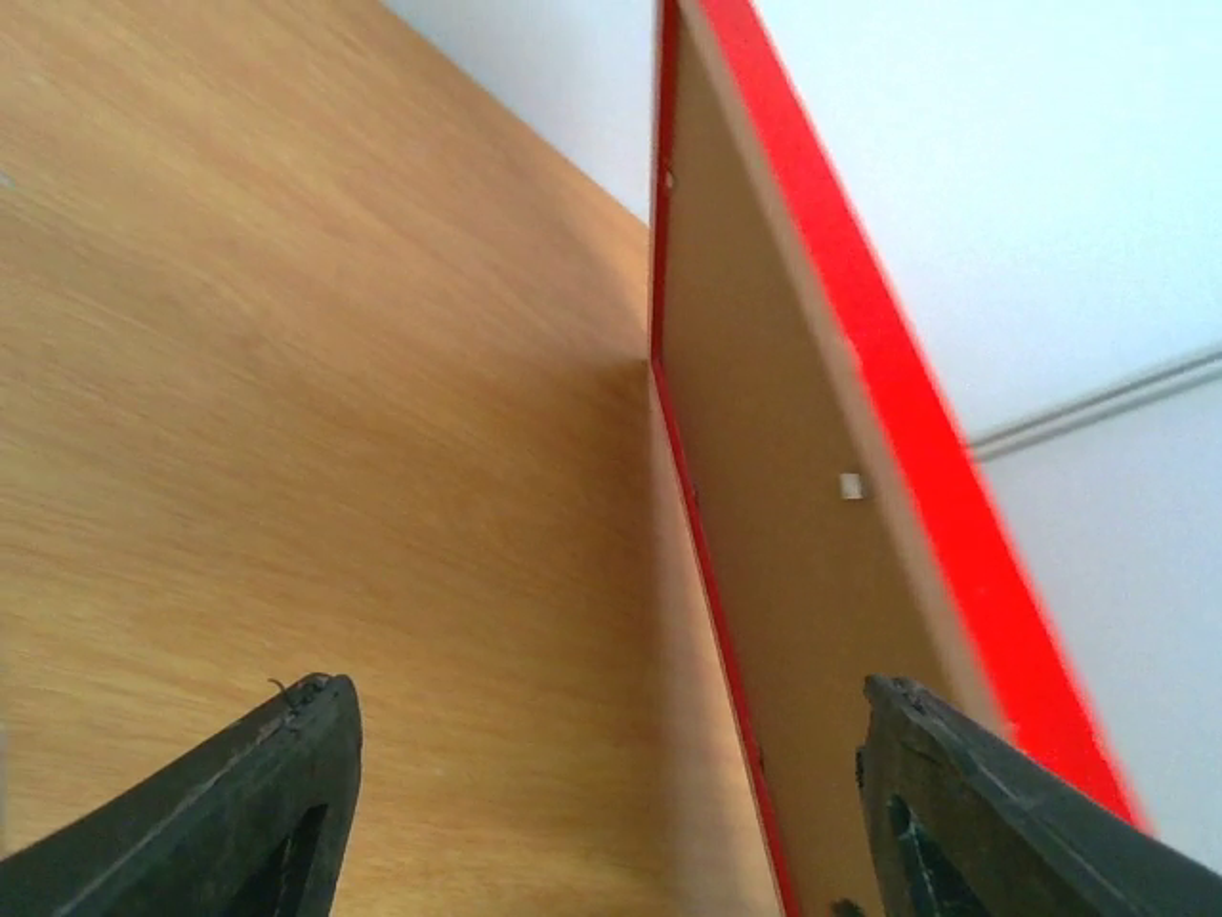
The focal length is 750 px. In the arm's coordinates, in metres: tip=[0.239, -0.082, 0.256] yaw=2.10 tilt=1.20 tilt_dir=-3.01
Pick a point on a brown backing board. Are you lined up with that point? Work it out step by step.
Brown backing board: at (825, 600)
Going straight down, the gripper lands at: (73, 845)
Offset right in the picture: about 0.156 m
Offset up in the picture: about 0.077 m
Picture right, in the arm's axes = (cos(yaw), sin(yaw)) = (cos(2.10), sin(2.10)) = (-0.505, 0.863)
Picture up, in the arm's axes = (-sin(yaw), cos(yaw)) = (-0.863, -0.505)
Move = offset right * picture right + offset up * picture up = 0.156 * (-0.505, 0.863) + 0.077 * (-0.863, -0.505) = (-0.145, 0.096) m
Goal = tip + move = (0.239, -0.082) + (-0.145, 0.096) = (0.094, 0.014) m
Distance to move = sqrt((-0.145)^2 + 0.096^2) = 0.174 m
Lined up (within 0.02 m)? 0.174 >= 0.02, so no
